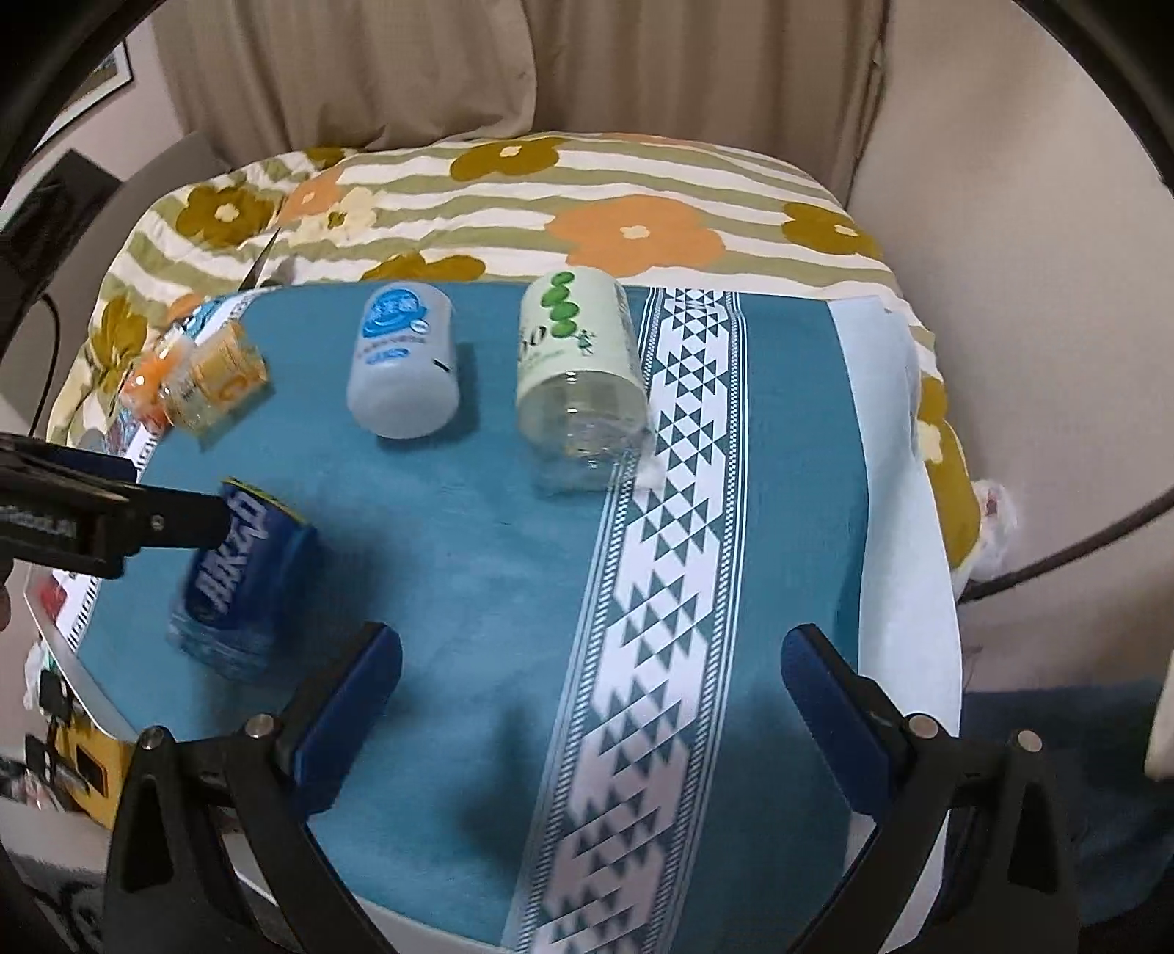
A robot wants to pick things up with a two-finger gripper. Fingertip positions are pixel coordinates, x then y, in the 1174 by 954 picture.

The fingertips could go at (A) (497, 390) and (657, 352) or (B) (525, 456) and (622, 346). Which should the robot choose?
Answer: A

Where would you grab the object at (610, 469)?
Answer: [[499, 379], [655, 365]]

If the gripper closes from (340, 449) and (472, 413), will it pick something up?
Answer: No

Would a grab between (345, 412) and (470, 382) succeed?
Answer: Yes

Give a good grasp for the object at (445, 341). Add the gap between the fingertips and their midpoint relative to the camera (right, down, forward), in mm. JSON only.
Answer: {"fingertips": [[345, 374], [486, 338]], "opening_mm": 87, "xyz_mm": [-99, -80, 229]}

